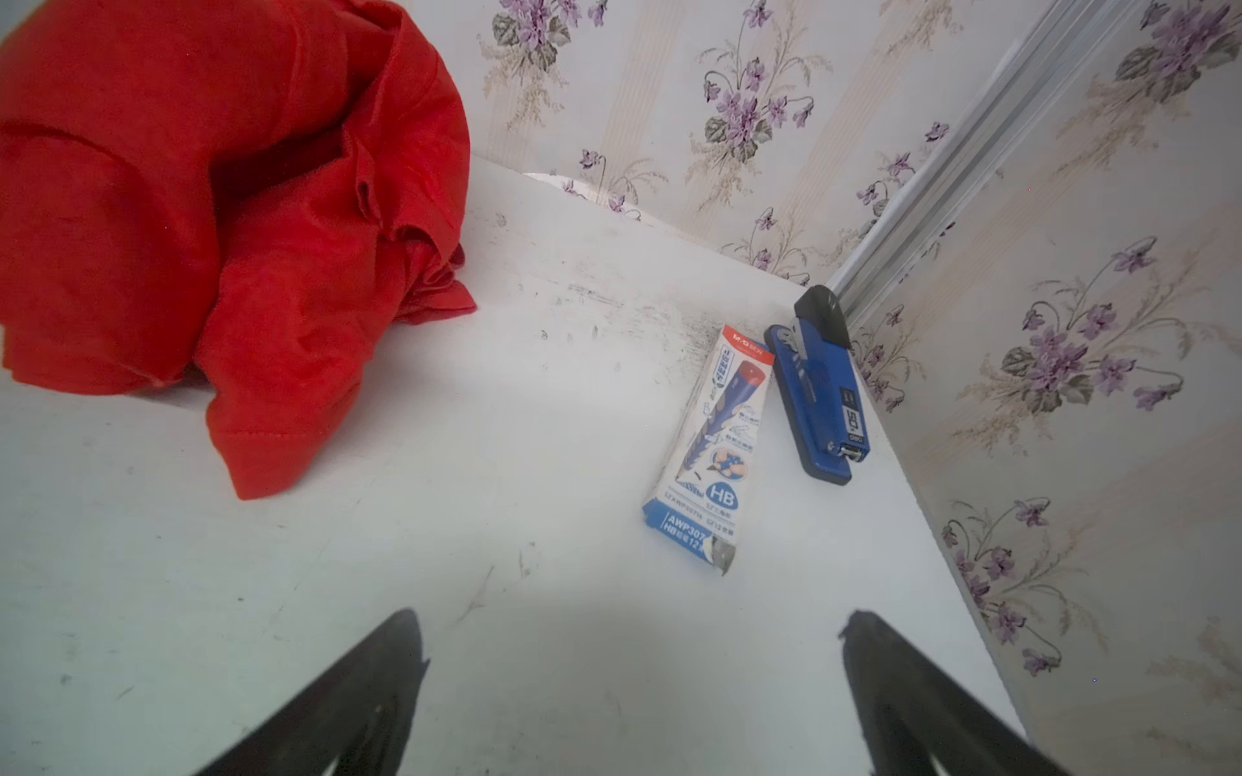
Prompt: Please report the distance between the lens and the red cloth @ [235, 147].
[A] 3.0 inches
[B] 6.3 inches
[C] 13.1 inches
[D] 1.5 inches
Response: [B]

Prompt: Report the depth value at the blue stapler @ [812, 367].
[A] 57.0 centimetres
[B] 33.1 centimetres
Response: [B]

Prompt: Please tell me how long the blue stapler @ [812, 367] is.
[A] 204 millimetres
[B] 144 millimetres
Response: [B]

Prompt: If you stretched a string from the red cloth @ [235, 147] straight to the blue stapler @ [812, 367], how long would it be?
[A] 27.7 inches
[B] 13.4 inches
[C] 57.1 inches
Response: [B]

